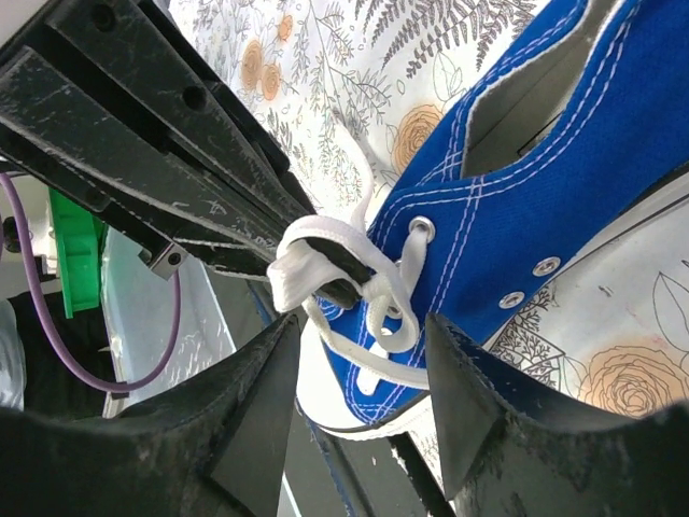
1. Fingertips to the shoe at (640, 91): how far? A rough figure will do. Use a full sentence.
Distance from the claw tips to the shoe at (640, 91) is estimated at 10 cm.
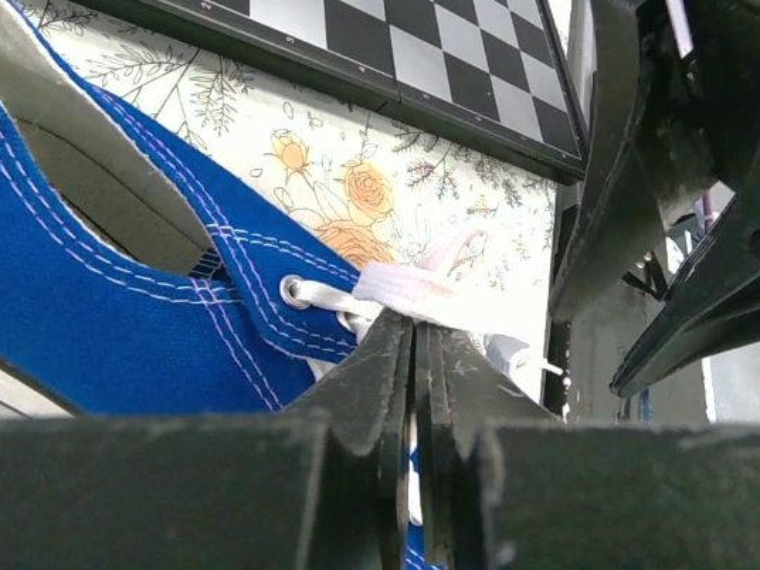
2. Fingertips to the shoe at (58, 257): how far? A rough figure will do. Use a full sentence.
Distance from the claw tips to the shoe at (58, 257) is estimated at 8 cm.
